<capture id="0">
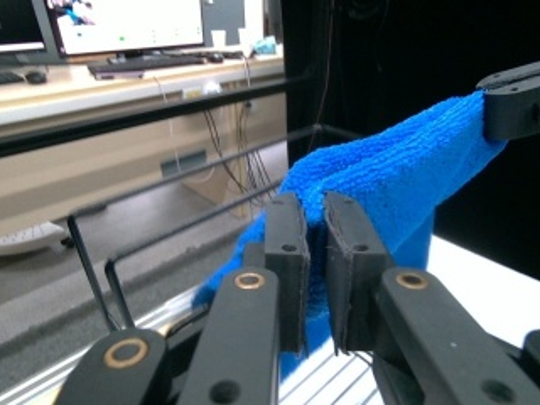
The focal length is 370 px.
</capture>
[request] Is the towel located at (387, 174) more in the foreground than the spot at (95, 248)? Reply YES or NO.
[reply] YES
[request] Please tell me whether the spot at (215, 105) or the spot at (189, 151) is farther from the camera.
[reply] spot at (189, 151)
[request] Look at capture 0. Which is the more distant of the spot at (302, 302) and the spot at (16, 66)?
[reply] spot at (16, 66)
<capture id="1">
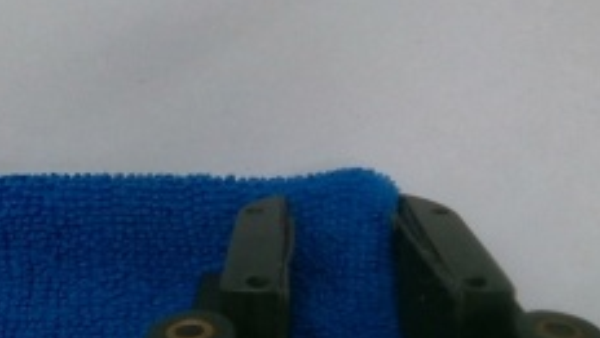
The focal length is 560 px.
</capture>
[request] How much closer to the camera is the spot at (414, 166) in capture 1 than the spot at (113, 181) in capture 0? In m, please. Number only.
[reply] 1.2
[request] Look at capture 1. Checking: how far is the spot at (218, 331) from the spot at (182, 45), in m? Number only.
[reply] 0.1
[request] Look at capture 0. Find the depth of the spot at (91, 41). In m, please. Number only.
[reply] 1.4
